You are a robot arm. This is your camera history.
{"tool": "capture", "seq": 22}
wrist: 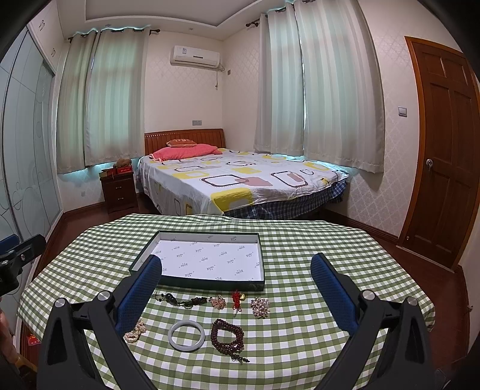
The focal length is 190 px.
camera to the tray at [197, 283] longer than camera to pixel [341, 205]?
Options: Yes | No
No
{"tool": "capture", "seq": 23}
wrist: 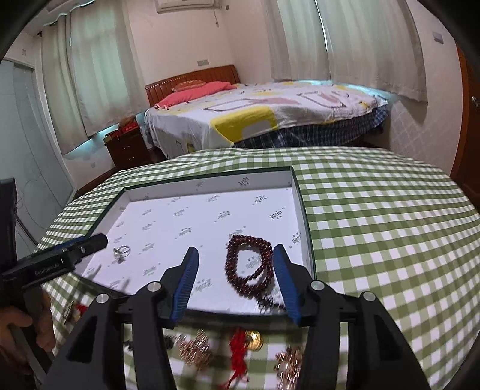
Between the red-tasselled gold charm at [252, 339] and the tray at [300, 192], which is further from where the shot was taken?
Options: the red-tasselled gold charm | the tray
the tray
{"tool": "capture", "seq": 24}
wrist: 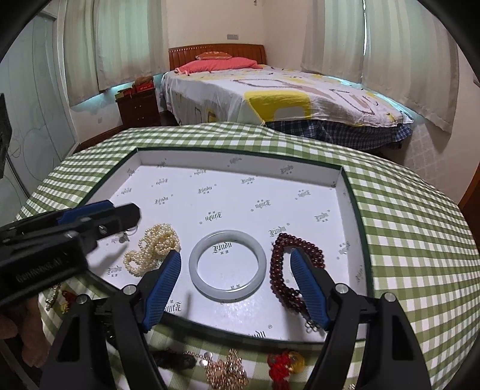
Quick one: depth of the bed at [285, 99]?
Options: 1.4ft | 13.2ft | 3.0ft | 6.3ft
1.4ft
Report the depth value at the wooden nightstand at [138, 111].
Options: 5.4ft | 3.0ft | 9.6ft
5.4ft
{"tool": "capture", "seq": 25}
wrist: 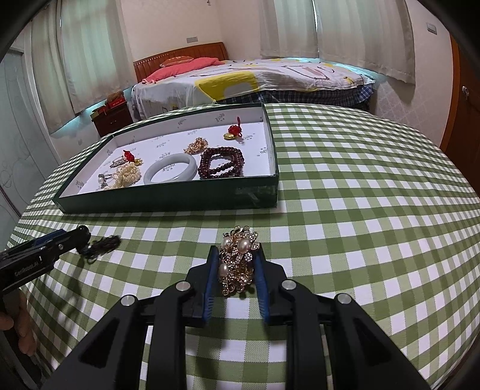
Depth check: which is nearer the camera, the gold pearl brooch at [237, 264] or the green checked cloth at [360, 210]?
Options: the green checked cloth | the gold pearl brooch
the gold pearl brooch
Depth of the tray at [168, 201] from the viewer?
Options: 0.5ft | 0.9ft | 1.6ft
0.5ft
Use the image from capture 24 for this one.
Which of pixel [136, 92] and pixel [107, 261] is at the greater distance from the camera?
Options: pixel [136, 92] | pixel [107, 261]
pixel [136, 92]
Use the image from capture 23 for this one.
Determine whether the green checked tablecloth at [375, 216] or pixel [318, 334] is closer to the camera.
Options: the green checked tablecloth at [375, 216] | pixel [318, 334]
pixel [318, 334]
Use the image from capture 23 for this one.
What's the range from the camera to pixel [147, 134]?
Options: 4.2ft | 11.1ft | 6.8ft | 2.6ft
6.8ft
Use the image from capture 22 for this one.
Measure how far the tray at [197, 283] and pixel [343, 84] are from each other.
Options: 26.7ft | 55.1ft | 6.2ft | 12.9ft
6.2ft
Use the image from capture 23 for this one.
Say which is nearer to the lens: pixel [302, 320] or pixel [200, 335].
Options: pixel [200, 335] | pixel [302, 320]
pixel [302, 320]
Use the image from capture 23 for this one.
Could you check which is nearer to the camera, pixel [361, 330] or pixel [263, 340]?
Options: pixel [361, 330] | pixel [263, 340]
pixel [361, 330]
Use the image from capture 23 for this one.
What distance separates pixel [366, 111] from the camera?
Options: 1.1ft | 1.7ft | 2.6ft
2.6ft
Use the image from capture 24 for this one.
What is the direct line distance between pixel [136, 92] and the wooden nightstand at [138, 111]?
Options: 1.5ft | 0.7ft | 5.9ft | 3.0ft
0.7ft
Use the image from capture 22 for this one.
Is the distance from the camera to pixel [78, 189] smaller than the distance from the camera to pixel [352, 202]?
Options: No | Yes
No
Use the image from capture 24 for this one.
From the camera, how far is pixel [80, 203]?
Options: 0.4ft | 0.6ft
0.6ft
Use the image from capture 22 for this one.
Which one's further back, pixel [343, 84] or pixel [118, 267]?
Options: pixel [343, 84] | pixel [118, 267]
pixel [343, 84]
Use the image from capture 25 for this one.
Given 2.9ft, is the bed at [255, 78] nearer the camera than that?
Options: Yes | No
Yes
